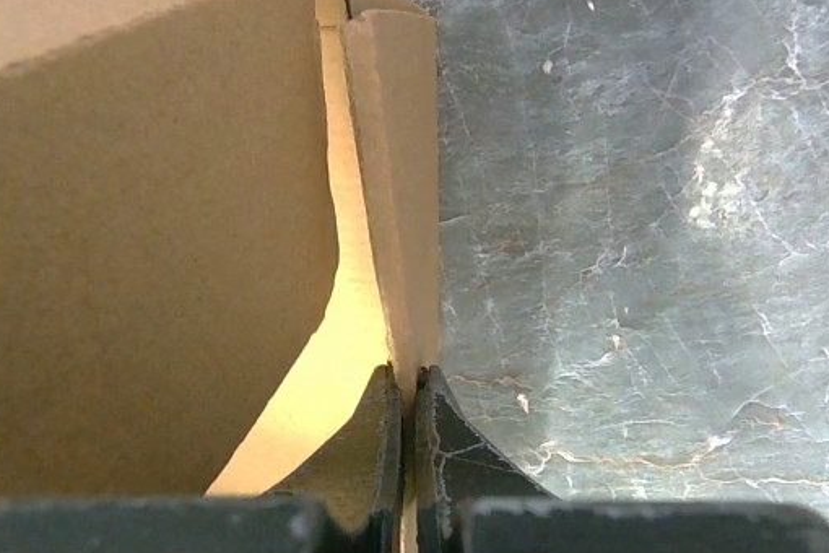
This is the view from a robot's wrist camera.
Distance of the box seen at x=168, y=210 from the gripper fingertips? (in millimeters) 74 mm.
